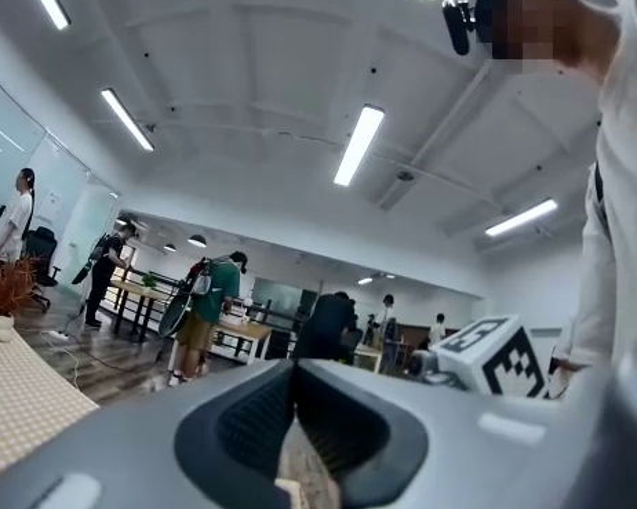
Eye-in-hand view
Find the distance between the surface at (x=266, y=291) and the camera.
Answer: Roughly 15.6 ft
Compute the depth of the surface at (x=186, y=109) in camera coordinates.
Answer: Roughly 8.4 ft
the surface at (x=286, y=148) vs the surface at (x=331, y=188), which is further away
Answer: The surface at (x=331, y=188)
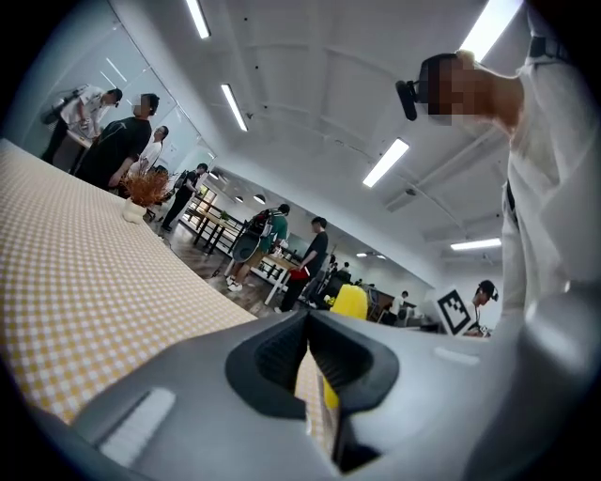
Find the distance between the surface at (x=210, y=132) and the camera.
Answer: Roughly 9.3 ft
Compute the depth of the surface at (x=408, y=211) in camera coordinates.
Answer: Roughly 10.8 ft
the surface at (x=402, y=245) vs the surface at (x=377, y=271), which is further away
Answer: The surface at (x=377, y=271)
